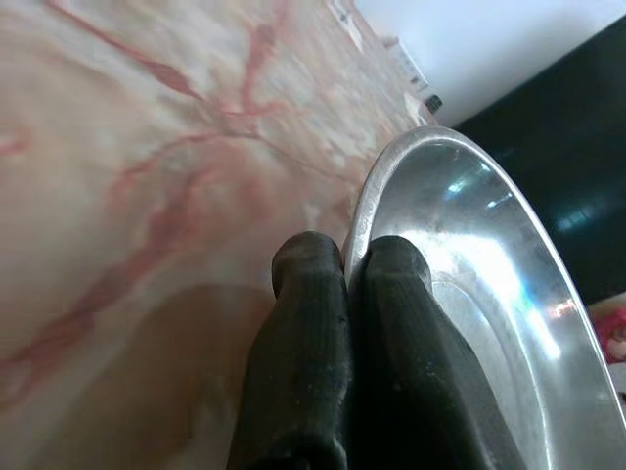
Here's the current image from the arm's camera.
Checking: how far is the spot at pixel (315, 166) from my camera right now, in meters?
0.222 meters

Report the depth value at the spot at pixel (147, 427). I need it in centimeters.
8.8 centimeters

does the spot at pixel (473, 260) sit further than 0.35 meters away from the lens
No

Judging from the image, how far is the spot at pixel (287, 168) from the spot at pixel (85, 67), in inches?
3.7 inches

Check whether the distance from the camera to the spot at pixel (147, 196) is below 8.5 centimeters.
No

